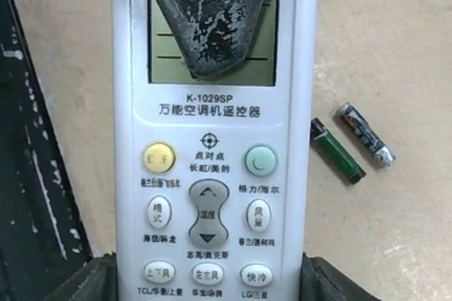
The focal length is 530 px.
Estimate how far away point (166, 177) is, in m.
0.13
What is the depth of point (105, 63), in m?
0.30
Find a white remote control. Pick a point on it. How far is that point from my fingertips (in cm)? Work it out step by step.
Where the fingertips would meet: at (211, 254), depth ~ 14.8 cm
White remote control: at (213, 141), depth ~ 12.7 cm
Ahead = object depth - fingertip depth = 12.7 - 14.8 = -2.1 cm
Right of the fingertips ~ 0.1 cm
Down from the fingertips ~ -3.1 cm
Distance = sqrt(ahead**2 + right**2 + down**2) = sqrt((-2.1)**2 + 0.1**2 + (-3.1)**2) = 3.7 cm
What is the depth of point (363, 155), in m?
0.30
